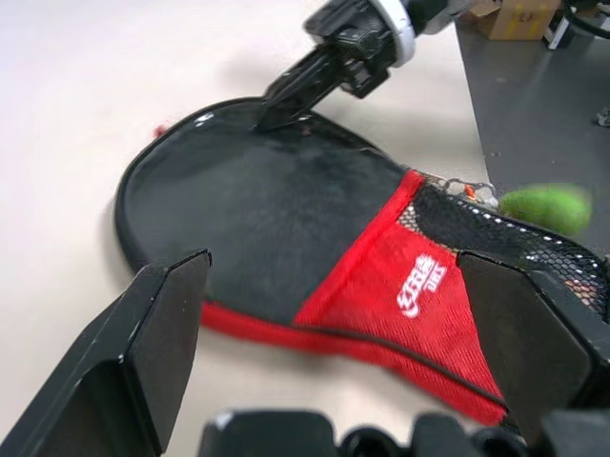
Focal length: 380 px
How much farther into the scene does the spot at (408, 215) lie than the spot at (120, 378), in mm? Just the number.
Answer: 176
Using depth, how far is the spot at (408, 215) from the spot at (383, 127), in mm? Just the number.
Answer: 108
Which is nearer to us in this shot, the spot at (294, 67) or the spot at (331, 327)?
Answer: spot at (331, 327)
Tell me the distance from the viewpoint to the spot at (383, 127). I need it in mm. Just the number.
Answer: 312
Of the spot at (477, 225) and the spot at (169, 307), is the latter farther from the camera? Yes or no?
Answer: No
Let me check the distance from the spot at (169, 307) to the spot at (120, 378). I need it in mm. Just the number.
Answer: 17
